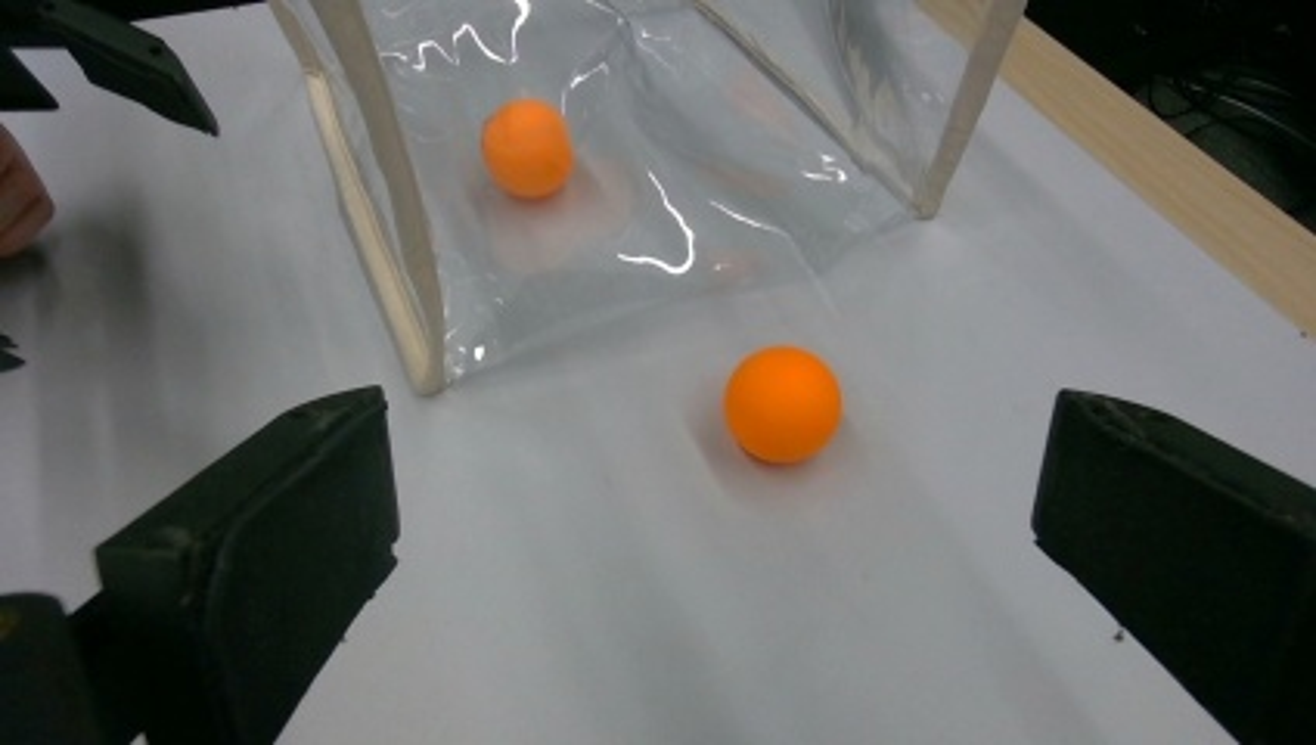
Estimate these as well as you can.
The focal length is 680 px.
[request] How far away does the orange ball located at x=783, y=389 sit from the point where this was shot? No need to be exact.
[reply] Approximately 22 cm.
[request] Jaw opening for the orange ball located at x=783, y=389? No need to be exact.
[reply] Close to 4 cm.
